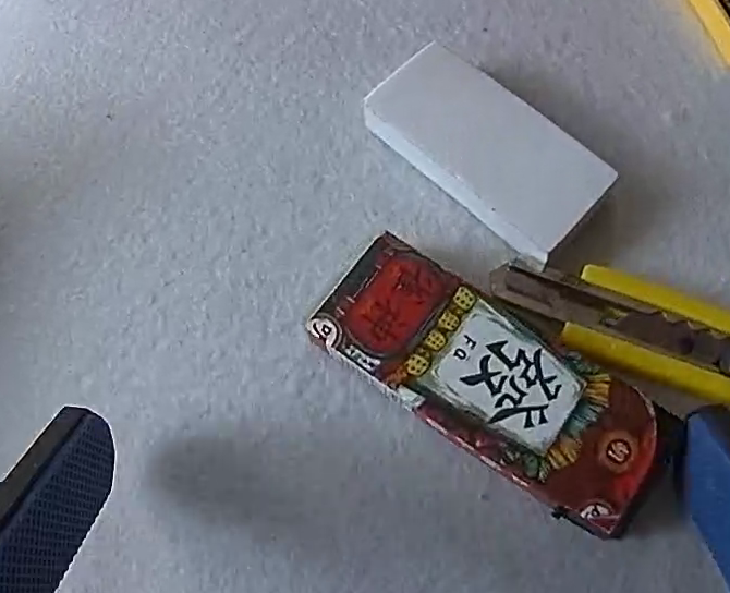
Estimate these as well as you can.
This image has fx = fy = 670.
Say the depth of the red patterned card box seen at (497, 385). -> 10.8 cm
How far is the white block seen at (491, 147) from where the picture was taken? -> 12.5 cm
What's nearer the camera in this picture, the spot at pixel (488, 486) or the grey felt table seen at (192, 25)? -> The spot at pixel (488, 486)
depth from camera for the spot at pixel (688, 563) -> 10.5 cm
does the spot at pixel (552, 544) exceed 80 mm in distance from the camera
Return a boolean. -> True
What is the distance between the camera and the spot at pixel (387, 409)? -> 12.0 cm
